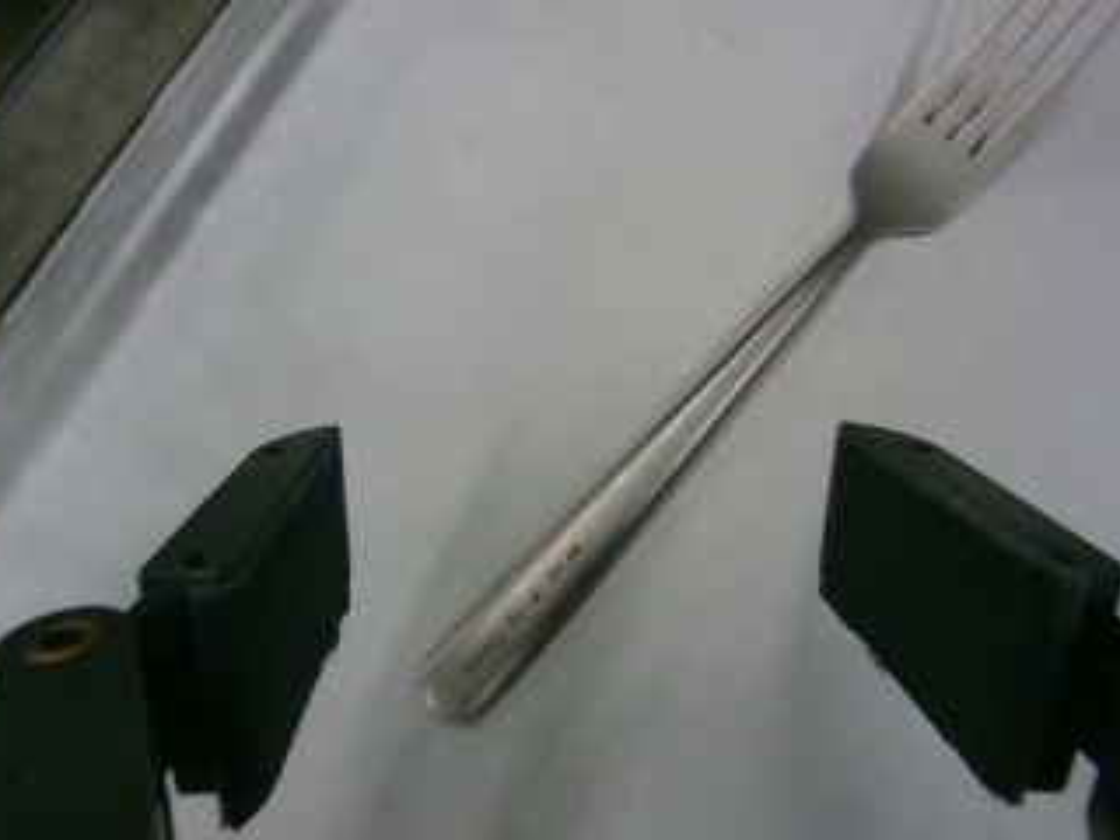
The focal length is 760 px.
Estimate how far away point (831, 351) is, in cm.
15.5
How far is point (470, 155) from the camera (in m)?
0.17
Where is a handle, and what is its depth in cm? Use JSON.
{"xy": [502, 638], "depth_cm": 13.6}
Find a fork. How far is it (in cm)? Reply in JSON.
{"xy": [953, 131], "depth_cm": 16.8}
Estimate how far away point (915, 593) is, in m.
0.08
